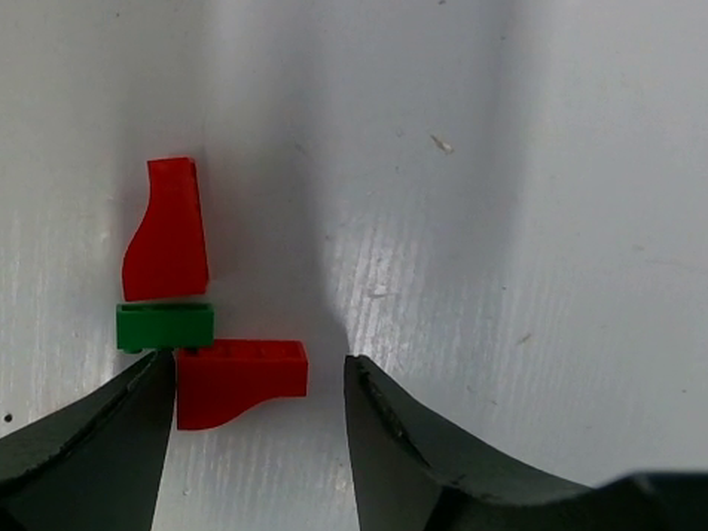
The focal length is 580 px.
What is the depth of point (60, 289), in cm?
14.9
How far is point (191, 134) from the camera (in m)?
0.143
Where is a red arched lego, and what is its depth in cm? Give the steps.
Pixel: (165, 261)
Edge pixels: (154, 161), (167, 296)
Size in the image = √((167 − 154)² + (296 − 161)²) = 136 px
Real size ≈ 3.1 cm
Depth = focal length × real size / size in the image = 580 × 3.1 / 136 = 13.2 cm
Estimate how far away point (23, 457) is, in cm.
8.0
